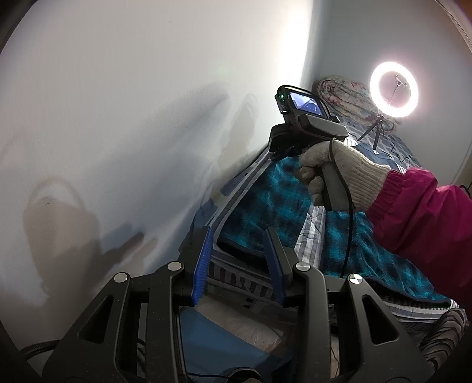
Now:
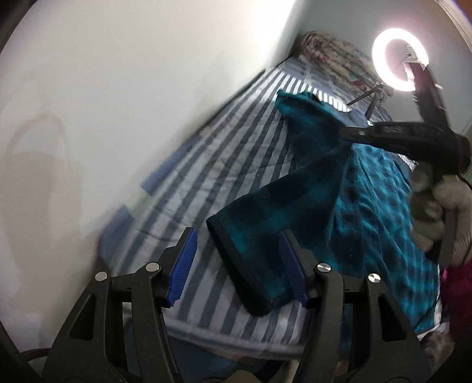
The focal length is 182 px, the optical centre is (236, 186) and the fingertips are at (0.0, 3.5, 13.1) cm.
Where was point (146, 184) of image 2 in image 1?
[223, 190]
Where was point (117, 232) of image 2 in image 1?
[202, 217]
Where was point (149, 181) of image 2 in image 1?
[224, 189]
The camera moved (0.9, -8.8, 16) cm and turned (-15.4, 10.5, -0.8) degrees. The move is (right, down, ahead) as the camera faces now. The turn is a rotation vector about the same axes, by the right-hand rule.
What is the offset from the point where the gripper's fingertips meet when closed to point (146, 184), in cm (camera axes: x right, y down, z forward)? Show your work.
Match in image 1: (223, 190)
Lens distortion: small
Without the rotation = (223, 190) rotated by (15.4, -10.5, 0.8) degrees = (188, 139)
Disparity in y = 139 - 184 = -45 px
Pixels from centre = 139 - 186 = -47 px
Depth = (focal length * move down - pixels from centre * move ahead) / disparity = (182 * (-8.8) - (-47) * 16) / (-45) = (-1601.6 - (-752)) / (-45) = -849.6 / (-45) = 18.9 cm
Right of the camera: about -10.3 cm
Down from the camera: about -0.2 cm
From the fingertips = (right, down, depth) - fingertips = (-10.3, -0.2, 18.9) - (0.0, 3.5, 13.1) = (-10.3, -3.7, 5.8) cm
Would the fingertips close on that exact spot? no
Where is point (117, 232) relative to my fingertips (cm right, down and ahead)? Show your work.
Match in image 1: (202, 217)
Lens distortion: too large to triangulate
Depth by eye: about 15.1 cm
Right of the camera: about -12.2 cm
Down from the camera: about 4.7 cm
From the fingertips = (right, down, depth) - fingertips = (-12.2, 4.7, 15.1) - (0.0, 3.5, 13.1) = (-12.2, 1.2, 2.0) cm
Would the fingertips close on that exact spot? no
